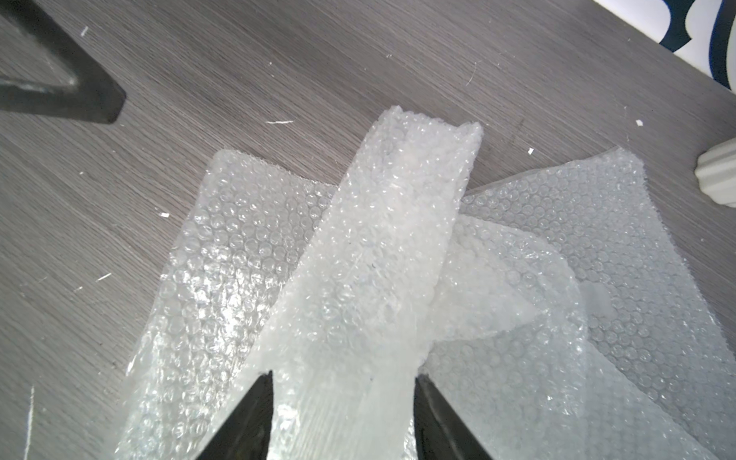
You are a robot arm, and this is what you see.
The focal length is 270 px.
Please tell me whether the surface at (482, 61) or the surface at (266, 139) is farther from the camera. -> the surface at (482, 61)
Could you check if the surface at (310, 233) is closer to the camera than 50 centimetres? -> yes
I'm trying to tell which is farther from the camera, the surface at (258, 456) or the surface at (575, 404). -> the surface at (575, 404)
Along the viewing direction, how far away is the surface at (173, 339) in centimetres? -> roughly 16.9 centimetres
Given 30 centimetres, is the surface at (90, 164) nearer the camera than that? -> yes
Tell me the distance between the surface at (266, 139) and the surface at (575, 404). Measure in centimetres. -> roughly 30.0 centimetres
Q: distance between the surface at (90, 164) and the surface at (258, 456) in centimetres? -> roughly 24.5 centimetres
